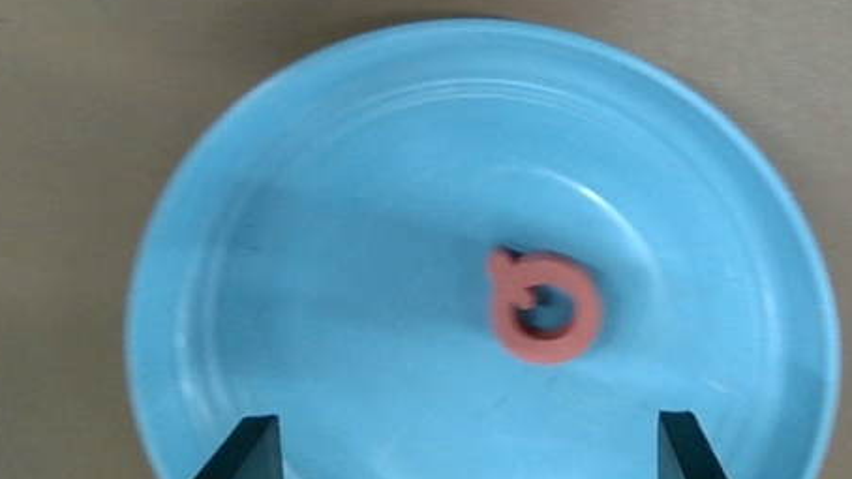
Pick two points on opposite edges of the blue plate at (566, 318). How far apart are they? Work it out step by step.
True span: about 19.4 cm
Edges: (128, 318), (834, 318)
Span in pixels = 834 - 128 = 706 px
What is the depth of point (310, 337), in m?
0.220
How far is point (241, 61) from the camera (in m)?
0.211
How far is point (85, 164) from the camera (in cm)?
21.9
